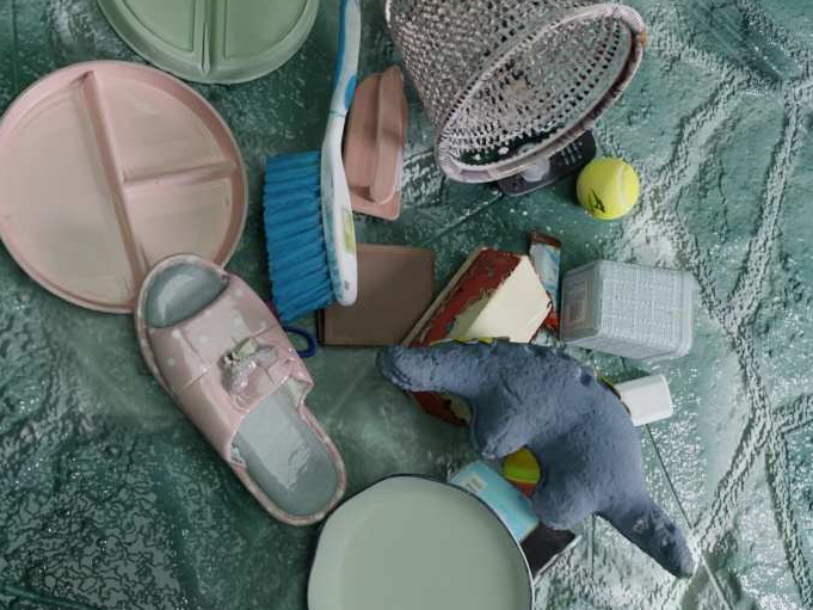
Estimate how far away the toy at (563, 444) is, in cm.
98.0
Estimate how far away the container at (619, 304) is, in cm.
113.6
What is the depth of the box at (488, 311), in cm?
105.2
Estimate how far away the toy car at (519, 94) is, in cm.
115.7
